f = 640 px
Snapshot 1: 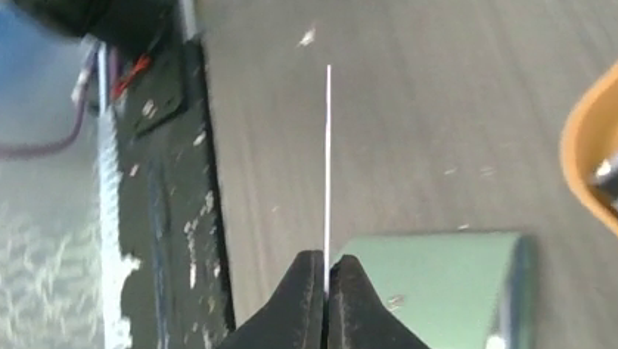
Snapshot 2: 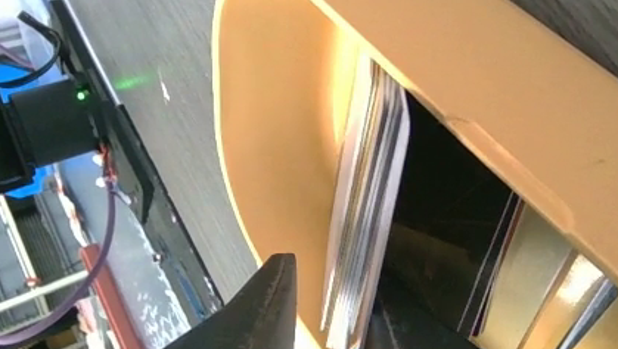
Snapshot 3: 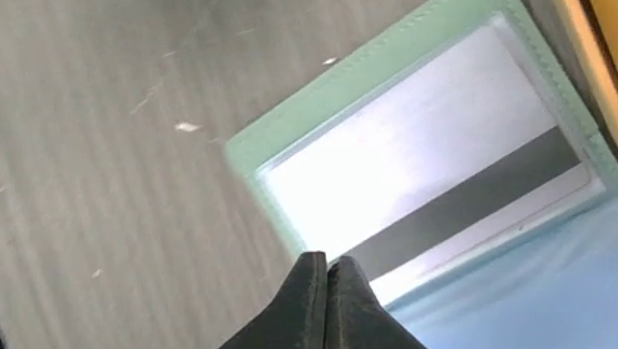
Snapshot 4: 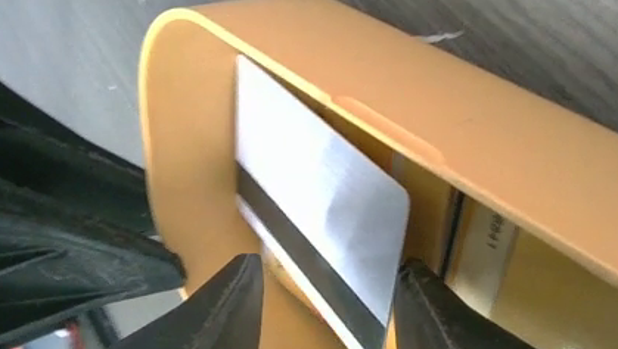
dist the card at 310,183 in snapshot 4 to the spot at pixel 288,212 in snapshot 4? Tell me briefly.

About 2 centimetres, straight-line.

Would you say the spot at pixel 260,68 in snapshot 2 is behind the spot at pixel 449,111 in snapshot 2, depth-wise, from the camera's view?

Yep

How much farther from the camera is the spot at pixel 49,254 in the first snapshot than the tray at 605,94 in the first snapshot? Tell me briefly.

Approximately 31 centimetres.

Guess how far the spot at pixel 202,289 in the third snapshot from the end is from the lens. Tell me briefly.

47 centimetres.

